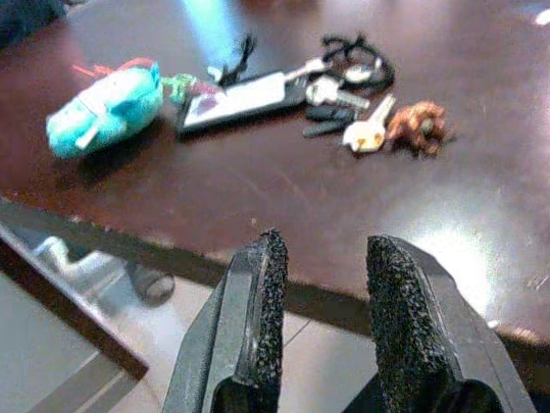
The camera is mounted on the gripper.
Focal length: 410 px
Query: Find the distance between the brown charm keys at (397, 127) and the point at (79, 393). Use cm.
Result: approx 103.2 cm
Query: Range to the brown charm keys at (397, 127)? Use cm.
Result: Looks like 22.2 cm.
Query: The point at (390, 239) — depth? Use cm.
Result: I'd say 10.0 cm.
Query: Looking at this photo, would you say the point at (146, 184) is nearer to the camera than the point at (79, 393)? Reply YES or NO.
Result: YES
